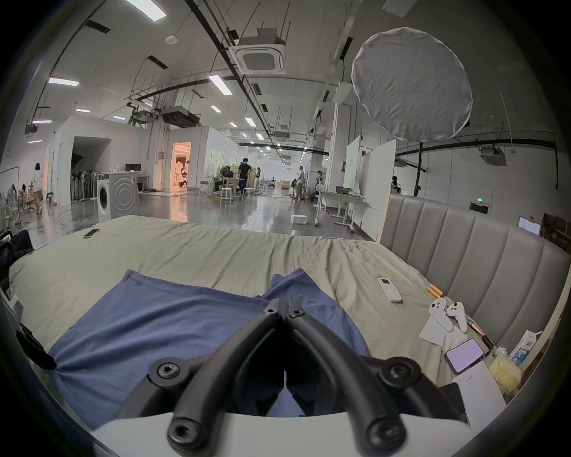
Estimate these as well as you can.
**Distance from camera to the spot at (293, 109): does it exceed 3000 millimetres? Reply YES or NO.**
YES

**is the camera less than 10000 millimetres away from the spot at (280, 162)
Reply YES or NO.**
YES

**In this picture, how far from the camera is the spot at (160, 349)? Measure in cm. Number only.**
20.7

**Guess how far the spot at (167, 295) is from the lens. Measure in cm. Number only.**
35.7

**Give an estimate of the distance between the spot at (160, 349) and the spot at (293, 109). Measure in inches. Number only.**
328.8

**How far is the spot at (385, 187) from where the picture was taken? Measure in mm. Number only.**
2408

